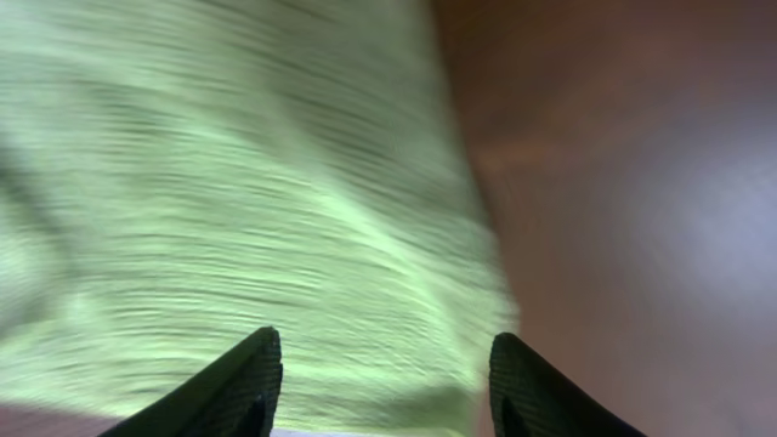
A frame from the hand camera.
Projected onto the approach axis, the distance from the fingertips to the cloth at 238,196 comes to 6.4 cm.
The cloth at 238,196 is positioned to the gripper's left.
